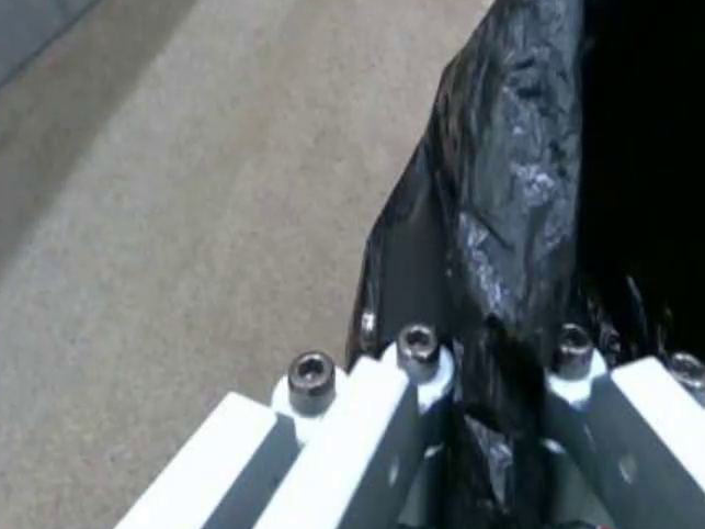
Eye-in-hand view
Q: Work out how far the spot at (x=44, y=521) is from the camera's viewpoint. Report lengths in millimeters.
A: Approximately 401mm.
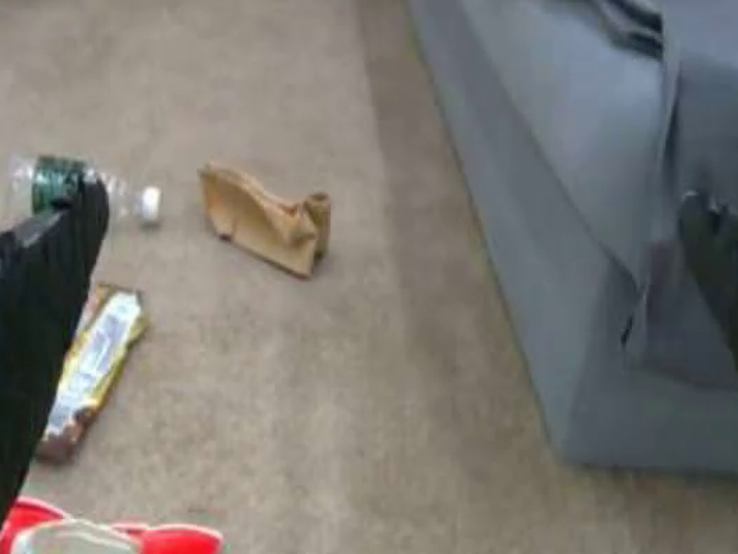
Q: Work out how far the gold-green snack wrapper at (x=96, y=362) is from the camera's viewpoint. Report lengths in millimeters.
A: Approximately 652mm.
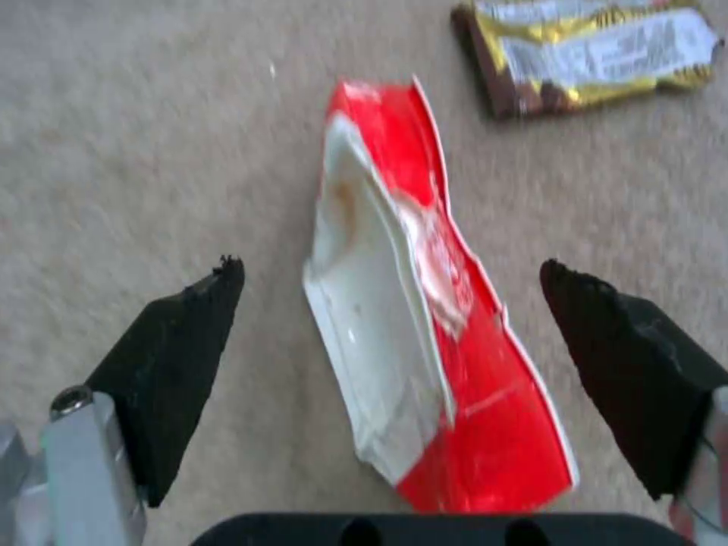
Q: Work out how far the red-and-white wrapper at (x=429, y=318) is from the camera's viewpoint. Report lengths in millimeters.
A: Approximately 147mm.
